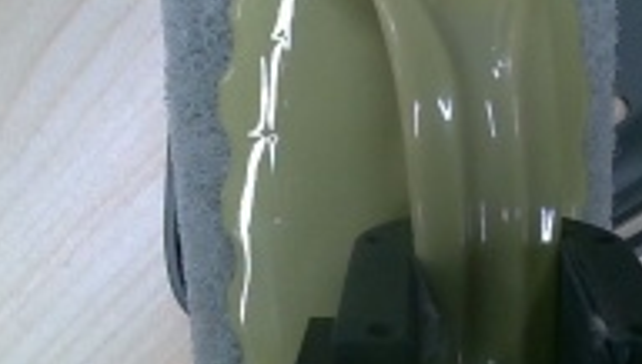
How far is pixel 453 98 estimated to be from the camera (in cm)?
9.2

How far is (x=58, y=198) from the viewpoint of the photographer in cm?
23.2

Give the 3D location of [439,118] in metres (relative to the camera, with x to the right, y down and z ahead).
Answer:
(0.015, -0.008, 0.092)

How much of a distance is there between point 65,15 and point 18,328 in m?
0.097

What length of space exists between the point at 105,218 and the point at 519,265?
16.6cm

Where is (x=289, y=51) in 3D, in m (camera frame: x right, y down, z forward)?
(-0.004, -0.018, 0.102)

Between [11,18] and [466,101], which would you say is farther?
[11,18]

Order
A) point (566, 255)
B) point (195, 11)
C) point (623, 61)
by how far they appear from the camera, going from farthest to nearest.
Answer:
point (623, 61)
point (195, 11)
point (566, 255)

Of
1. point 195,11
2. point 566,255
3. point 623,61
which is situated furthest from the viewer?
point 623,61

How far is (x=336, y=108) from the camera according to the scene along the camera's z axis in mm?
103

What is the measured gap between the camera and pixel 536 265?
9.4 centimetres

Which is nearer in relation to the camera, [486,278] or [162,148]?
[486,278]

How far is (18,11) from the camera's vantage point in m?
0.226

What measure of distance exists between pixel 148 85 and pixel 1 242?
6.6cm

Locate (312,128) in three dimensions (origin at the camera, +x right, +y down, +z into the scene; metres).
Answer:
(-0.001, -0.007, 0.105)

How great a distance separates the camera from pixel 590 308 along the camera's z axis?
0.079 metres

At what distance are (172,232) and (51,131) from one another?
1.80 inches

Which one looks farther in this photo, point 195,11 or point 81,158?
point 81,158

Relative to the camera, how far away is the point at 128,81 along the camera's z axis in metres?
0.228

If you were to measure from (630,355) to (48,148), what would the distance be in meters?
0.197

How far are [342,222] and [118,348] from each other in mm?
150

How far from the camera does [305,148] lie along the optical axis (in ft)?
0.350

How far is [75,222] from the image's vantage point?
0.232m
